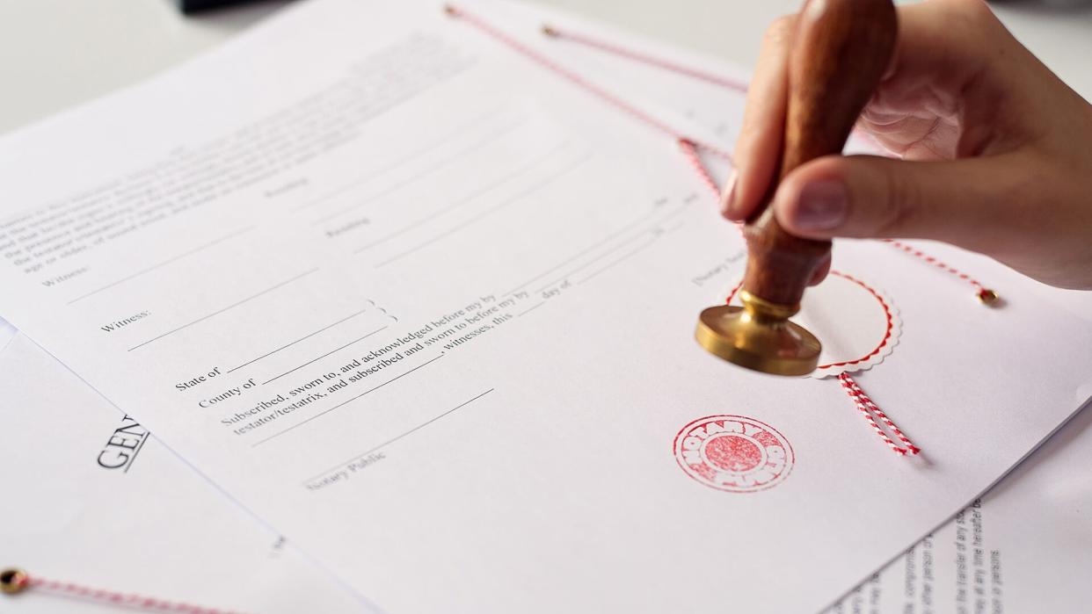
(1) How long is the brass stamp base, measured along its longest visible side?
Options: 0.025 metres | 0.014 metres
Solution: 0.025 metres
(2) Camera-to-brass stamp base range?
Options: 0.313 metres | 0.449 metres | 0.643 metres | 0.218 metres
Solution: 0.313 metres
